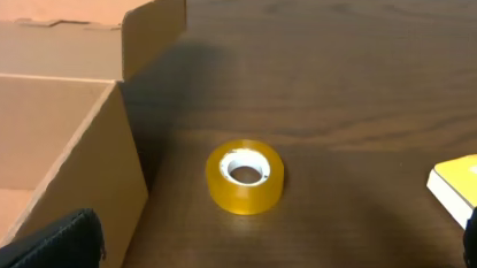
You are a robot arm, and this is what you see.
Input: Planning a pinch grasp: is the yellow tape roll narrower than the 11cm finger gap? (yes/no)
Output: Yes
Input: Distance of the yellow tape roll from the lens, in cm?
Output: 24.9cm
